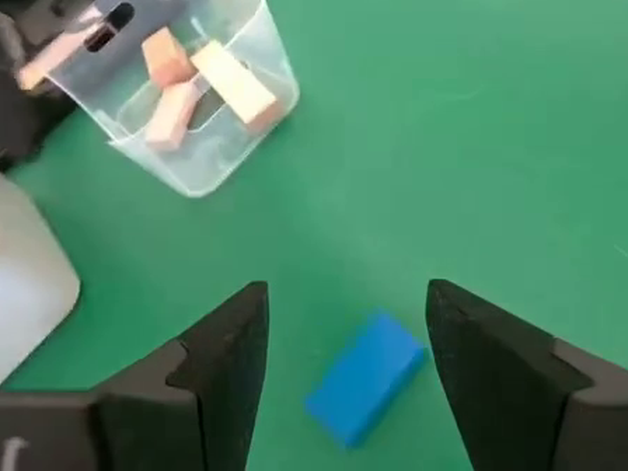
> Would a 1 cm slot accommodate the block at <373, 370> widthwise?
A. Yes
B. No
B. No
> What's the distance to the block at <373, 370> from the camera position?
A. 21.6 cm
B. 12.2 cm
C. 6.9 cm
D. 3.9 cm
A. 21.6 cm
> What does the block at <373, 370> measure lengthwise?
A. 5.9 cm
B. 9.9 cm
A. 5.9 cm
